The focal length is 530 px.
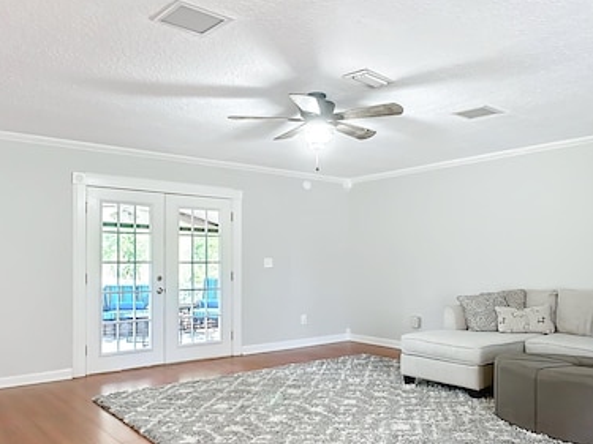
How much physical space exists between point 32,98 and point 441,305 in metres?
5.03

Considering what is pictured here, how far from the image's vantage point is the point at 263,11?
8.94ft

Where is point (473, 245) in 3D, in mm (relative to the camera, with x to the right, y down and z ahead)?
(2120, 299, 6387)

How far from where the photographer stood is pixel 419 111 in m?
4.46

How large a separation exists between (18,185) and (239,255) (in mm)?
2619

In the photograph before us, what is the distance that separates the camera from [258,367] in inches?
229

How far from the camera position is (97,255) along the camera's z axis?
556 centimetres

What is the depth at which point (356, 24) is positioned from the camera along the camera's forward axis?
2.86 metres

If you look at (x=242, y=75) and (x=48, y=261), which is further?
(x=48, y=261)

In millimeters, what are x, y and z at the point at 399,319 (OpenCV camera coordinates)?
(1394, 1343, 7132)

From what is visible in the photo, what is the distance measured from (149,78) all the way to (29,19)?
95 cm

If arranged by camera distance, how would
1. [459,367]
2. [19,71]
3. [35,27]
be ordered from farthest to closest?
1. [459,367]
2. [19,71]
3. [35,27]

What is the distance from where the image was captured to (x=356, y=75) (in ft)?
11.7

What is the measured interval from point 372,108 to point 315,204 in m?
4.14

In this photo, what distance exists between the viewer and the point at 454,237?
6584 millimetres

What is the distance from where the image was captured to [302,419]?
3898mm

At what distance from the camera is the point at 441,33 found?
9.83 ft

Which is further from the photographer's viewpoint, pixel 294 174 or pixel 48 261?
pixel 294 174

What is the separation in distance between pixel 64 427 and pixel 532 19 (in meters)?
3.96

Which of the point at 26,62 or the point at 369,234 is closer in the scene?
the point at 26,62

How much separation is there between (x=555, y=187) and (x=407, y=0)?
153 inches

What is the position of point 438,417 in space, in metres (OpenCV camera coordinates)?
(1.08, 1.50, 3.93)

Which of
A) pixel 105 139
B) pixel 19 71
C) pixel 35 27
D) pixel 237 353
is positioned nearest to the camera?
pixel 35 27
